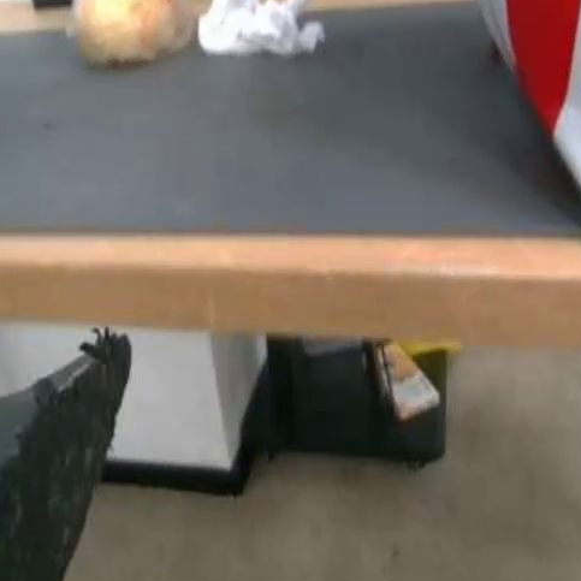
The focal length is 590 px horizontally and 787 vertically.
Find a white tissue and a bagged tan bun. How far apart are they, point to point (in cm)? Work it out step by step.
White tissue: at (243, 22), depth ≈ 45.8 cm
Bagged tan bun: at (131, 7), depth ≈ 45.4 cm
Difference in the image plane ≈ 8.7 cm
Depth difference = 45.8 - 45.4 = 0.4 cm
Total distance = √(difference in the image plane² + depth difference²) = √(8.7² + 0.4²) = 8.7 cm
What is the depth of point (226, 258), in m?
0.220
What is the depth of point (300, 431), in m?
1.305
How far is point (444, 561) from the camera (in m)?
1.108
